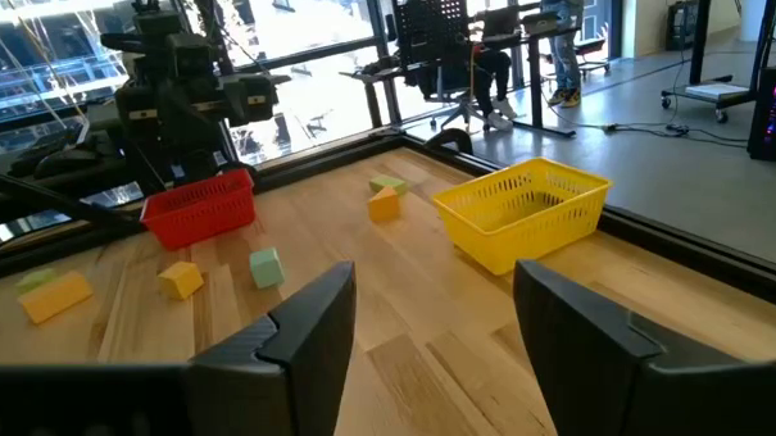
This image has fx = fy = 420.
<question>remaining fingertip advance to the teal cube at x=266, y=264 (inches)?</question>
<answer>12.0</answer>
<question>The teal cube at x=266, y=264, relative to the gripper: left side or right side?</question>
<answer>left</answer>
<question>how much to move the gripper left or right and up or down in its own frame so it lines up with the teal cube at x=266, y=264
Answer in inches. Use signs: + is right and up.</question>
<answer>[-6.2, -6.4]</answer>
